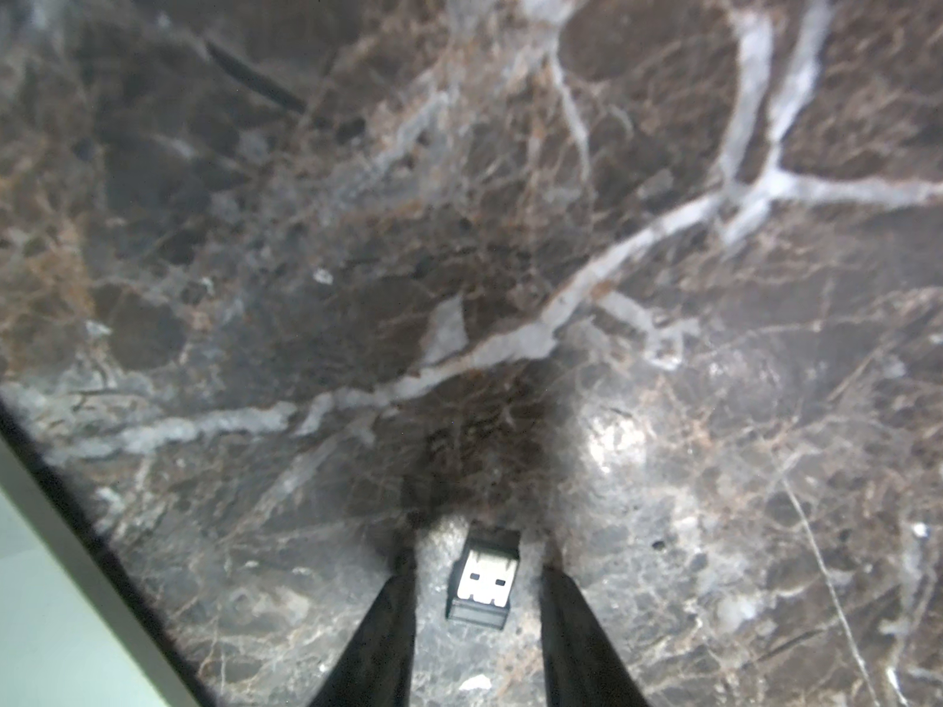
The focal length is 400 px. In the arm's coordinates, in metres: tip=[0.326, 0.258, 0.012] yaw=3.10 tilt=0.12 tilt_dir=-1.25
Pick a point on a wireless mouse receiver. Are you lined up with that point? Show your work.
Wireless mouse receiver: pixel (482, 581)
Where the gripper would land: (475, 589)
Error right in the image ≈ 0.002 m
Error up in the image ≈ 0.006 m
Image right, in the arm's axes = (cos(yaw), sin(yaw)) = (cos(3.10), sin(3.10)) = (-0.999, 0.042)
Image up, in the arm's axes = (-sin(yaw), cos(yaw)) = (-0.042, -0.999)
Move = error right × image right + error up × image up = 0.002 × (-0.999, 0.042) + 0.006 × (-0.042, -0.999) = (-0.002, -0.006) m
Target = tip + move = (0.326, 0.258) + (-0.002, -0.006) = (0.324, 0.252) m
Length of the move = √((-0.002)² + (-0.006)²) = 0.006 m
Lined up (within 0.02 m)? 0.006 < 0.02, so yes
